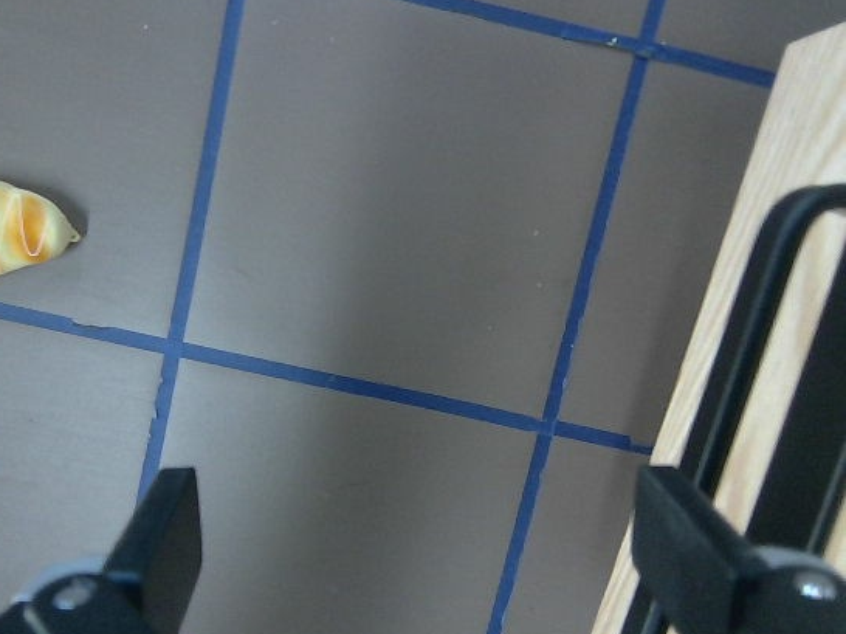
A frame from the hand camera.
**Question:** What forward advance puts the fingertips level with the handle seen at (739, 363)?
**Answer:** 4.0 cm

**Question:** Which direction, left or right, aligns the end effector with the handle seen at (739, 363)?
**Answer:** Right

